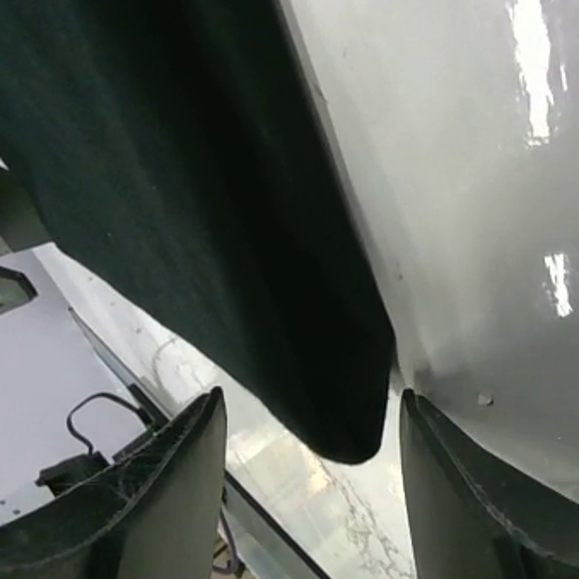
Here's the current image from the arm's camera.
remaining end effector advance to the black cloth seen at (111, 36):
0.03 m
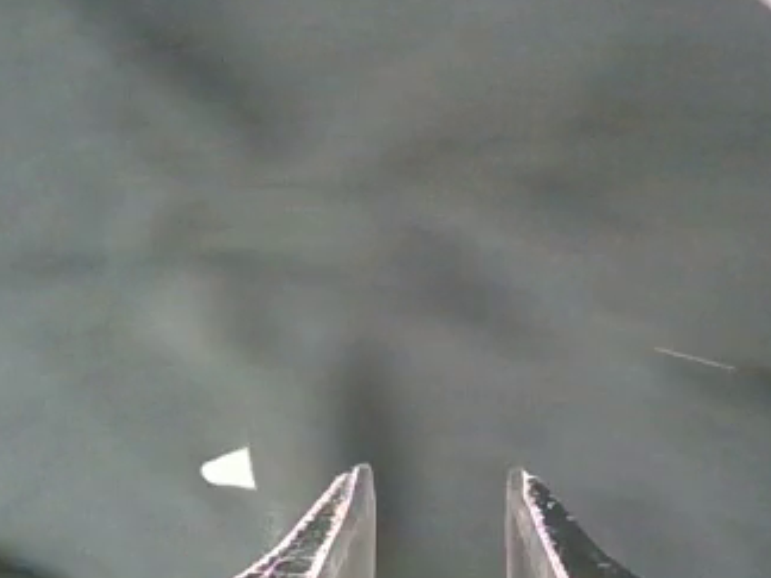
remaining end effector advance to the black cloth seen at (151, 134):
0.14 m
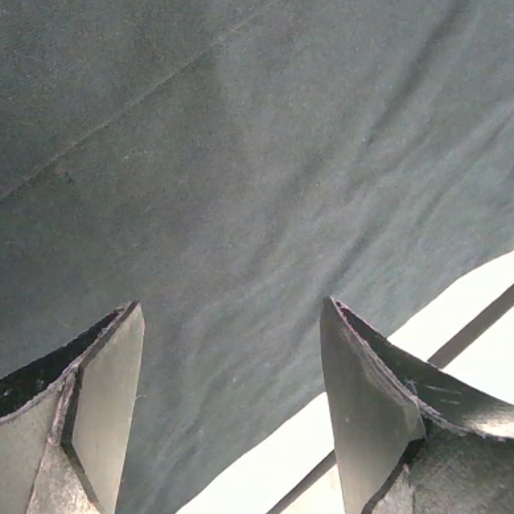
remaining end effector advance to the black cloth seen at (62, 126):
0.03 m
